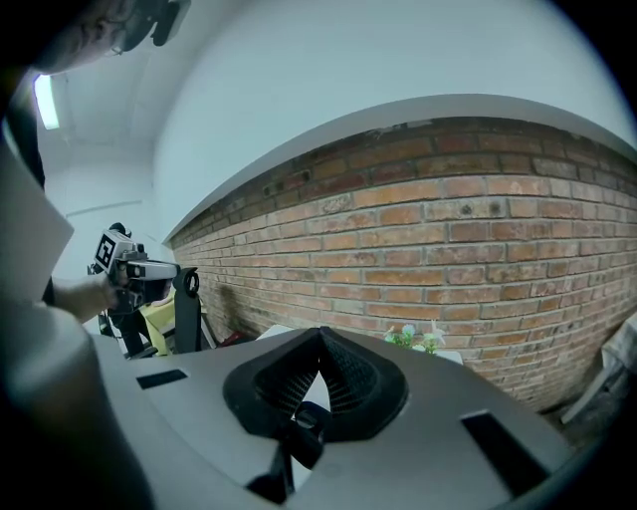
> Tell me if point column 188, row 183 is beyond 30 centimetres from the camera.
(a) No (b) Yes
(b) Yes
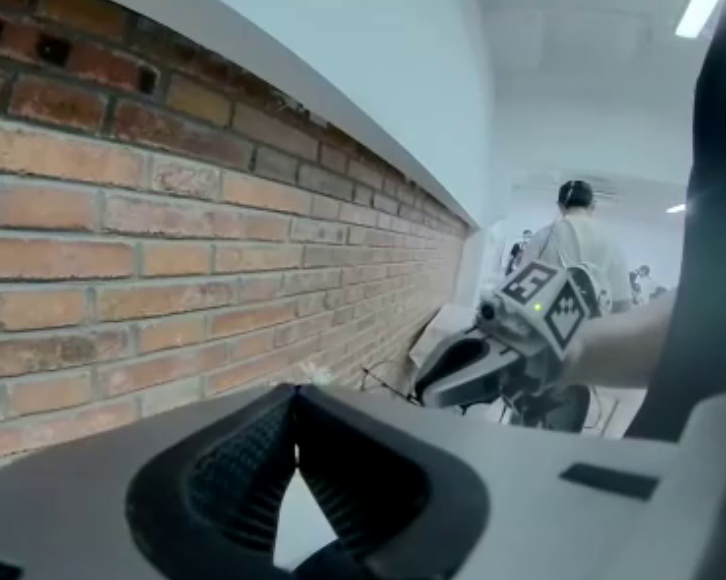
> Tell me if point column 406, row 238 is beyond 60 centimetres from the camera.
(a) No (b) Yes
(b) Yes
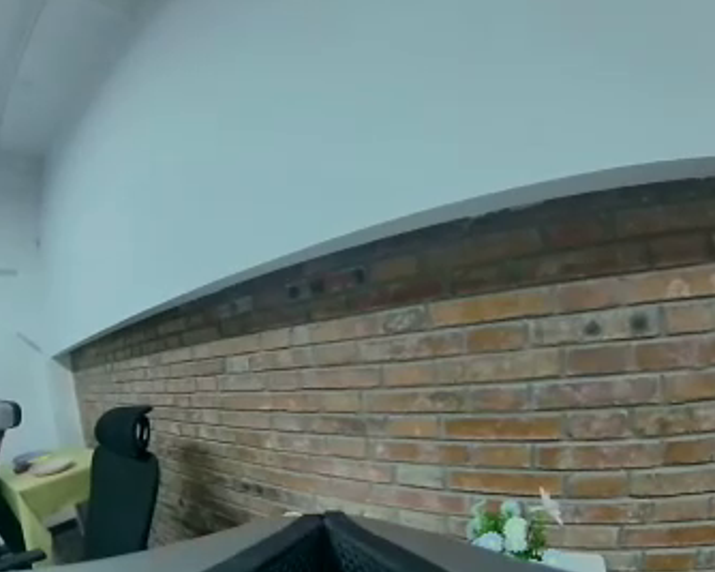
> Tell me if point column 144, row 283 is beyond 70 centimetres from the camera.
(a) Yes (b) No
(a) Yes
